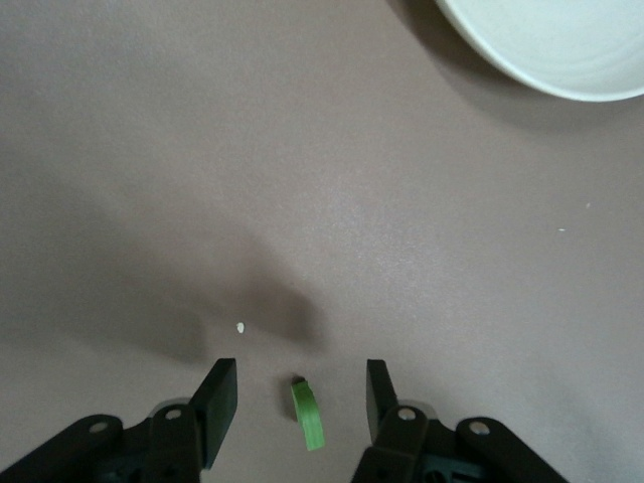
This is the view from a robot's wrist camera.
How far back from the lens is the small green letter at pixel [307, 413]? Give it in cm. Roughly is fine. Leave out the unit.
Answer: 17
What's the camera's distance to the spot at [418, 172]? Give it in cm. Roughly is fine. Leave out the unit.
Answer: 18
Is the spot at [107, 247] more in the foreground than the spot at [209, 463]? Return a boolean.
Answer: False
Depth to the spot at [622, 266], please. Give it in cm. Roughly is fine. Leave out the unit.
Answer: 23
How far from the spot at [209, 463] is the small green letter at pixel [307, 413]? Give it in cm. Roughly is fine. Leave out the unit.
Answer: 5
